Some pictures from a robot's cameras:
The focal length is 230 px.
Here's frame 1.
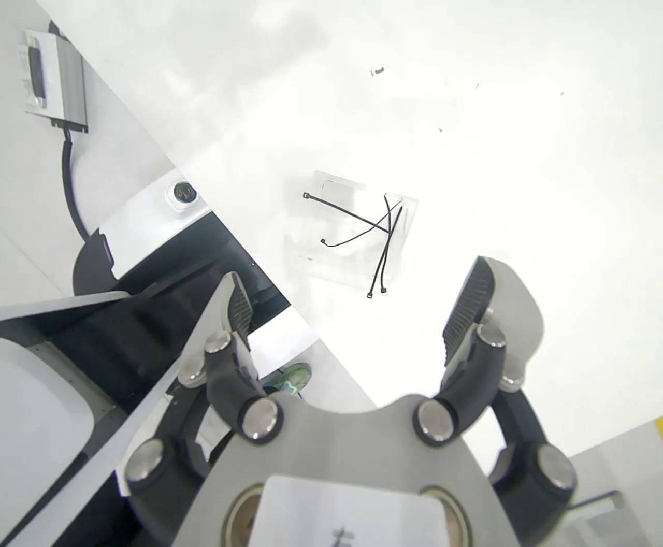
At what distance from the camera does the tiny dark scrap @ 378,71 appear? 0.209 m
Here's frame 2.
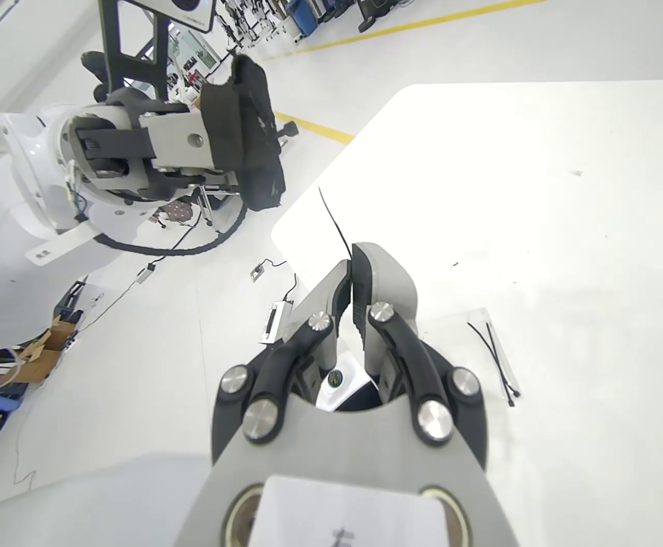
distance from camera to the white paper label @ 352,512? 0.045 m
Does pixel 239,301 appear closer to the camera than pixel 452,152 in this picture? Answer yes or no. No
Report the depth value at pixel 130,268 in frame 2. 3.203 m
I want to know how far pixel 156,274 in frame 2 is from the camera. 2.722 m
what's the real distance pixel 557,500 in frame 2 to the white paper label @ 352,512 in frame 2 0.295 m
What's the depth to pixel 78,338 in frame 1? 0.447 m
